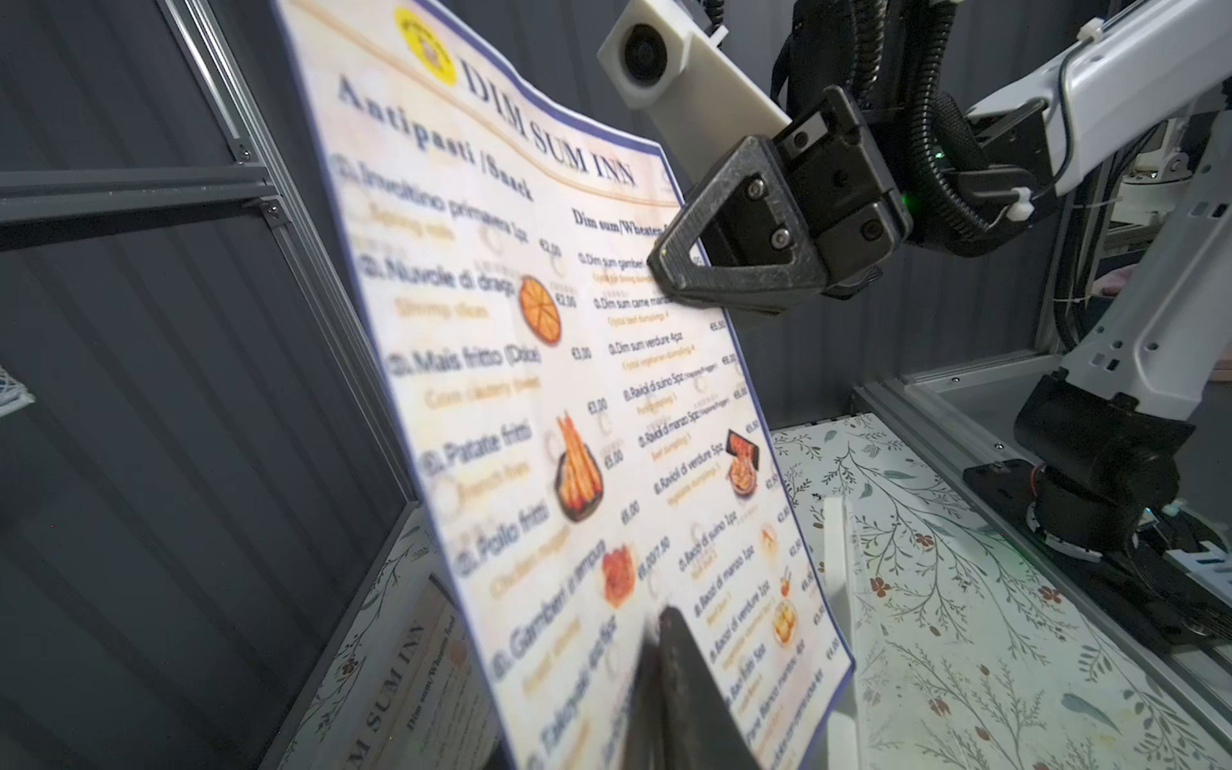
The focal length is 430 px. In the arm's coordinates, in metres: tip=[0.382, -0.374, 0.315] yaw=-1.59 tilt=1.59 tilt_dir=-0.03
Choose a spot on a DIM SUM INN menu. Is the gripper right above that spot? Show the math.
DIM SUM INN menu: at (588, 439)
Where the gripper would land: (616, 628)
Offset right in the picture ≈ 0.003 m
Offset up in the picture ≈ 0.015 m
Picture right, in the arm's axes = (cos(yaw), sin(yaw)) = (cos(-1.59), sin(-1.59)) = (-0.019, -1.000)
Picture up, in the arm's axes = (-sin(yaw), cos(yaw)) = (1.000, -0.019)
Move = offset right × picture right + offset up × picture up = 0.003 × (-0.019, -1.000) + 0.015 × (1.000, -0.019) = (0.015, -0.003) m
Goal = tip + move = (0.382, -0.374) + (0.015, -0.003) = (0.397, -0.377) m
Length of the move = √(0.015² + (-0.003)²) = 0.015 m
Lined up (within 0.02 m)? 0.015 < 0.02, so yes
